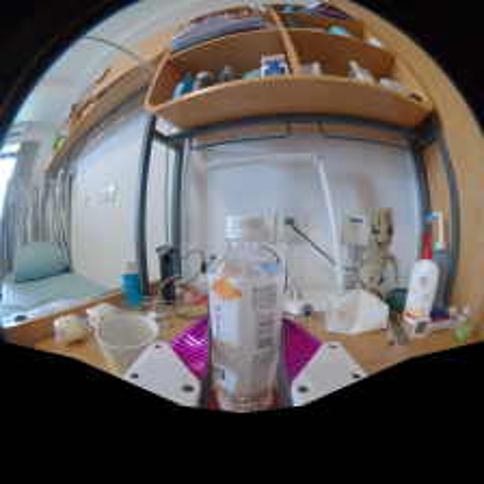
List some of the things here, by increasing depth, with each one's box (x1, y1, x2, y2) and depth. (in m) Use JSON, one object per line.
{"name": "white paper cup", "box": [95, 315, 158, 376], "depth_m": 0.196}
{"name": "wrapped bread roll", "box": [86, 302, 121, 326], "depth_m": 0.271}
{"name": "white tissue pack", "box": [324, 290, 389, 335], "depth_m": 0.296}
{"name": "robot figurine", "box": [352, 210, 400, 300], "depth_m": 0.325}
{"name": "blue bottle", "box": [121, 261, 143, 309], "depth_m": 0.371}

